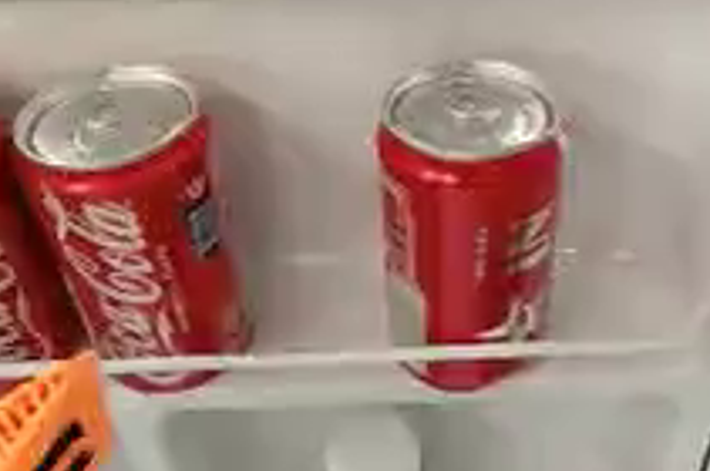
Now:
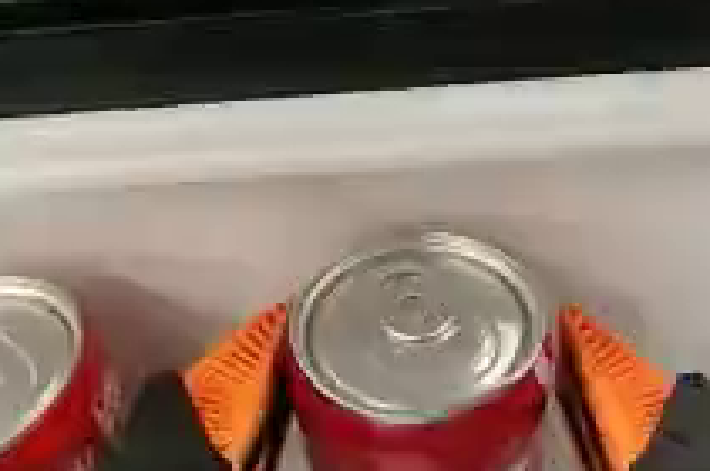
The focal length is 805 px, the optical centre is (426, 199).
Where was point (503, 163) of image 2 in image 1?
out of view
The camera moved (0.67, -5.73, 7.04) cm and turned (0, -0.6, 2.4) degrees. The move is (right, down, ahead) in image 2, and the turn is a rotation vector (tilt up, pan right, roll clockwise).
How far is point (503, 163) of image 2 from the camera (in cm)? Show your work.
In image 1: out of view, so can't triangulate
Estimated depth: about 17.4 cm
